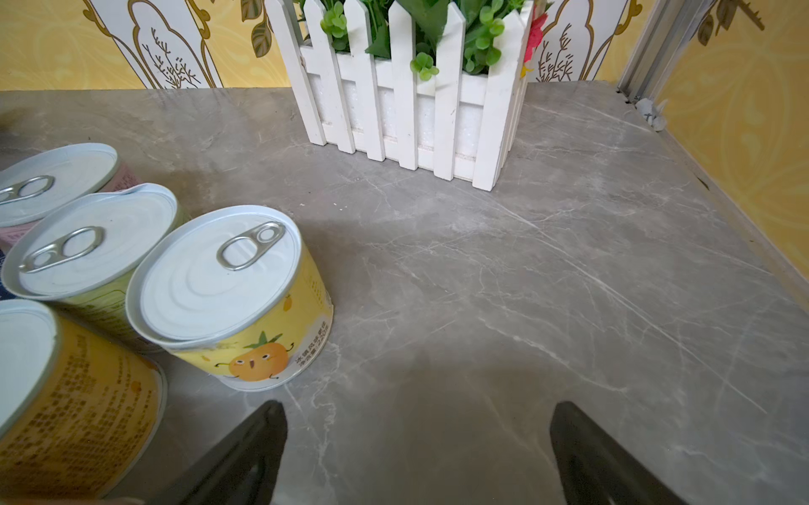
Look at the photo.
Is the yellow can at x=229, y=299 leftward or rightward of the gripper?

left

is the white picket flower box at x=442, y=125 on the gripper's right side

yes

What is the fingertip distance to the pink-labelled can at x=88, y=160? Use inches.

10.5 in

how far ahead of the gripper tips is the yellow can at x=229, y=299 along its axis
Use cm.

4.4 cm

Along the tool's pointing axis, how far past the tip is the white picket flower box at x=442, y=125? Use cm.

19.1 cm

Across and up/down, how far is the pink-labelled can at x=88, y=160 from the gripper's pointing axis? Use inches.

left 8.8 in, up 2.2 in

